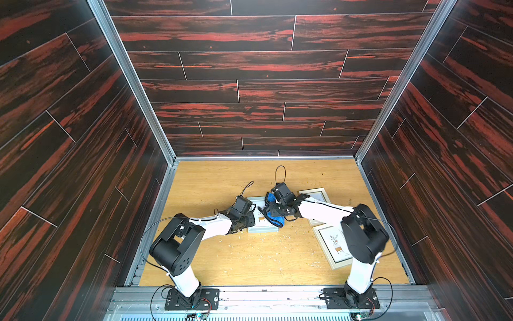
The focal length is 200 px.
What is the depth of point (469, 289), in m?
0.619
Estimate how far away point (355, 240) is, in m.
0.486
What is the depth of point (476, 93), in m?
0.586
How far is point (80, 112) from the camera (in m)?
0.621
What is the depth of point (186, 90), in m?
0.913
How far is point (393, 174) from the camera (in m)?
0.960
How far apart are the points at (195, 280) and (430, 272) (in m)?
0.882
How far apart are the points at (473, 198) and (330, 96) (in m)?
0.641
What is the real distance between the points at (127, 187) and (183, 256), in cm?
55.6
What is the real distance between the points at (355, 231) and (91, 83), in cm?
93.8
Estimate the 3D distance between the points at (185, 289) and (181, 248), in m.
0.222
